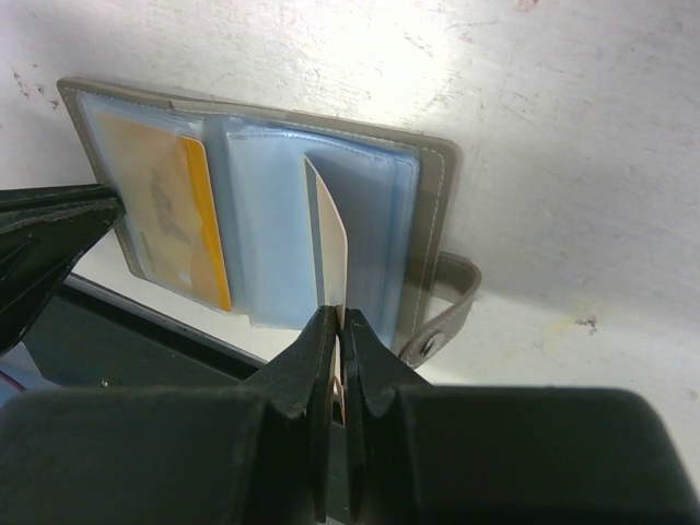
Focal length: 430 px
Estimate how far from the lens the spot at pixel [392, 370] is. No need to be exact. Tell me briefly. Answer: About 9 cm.
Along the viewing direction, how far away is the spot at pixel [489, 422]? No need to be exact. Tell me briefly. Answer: About 3 cm from the camera.
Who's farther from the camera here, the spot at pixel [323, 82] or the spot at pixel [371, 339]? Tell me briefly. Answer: The spot at pixel [323, 82], I'd say.
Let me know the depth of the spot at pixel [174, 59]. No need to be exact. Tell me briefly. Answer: 15 cm.
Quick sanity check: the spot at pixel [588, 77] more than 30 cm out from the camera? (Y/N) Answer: N
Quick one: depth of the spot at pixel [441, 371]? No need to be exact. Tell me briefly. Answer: Looks like 19 cm.
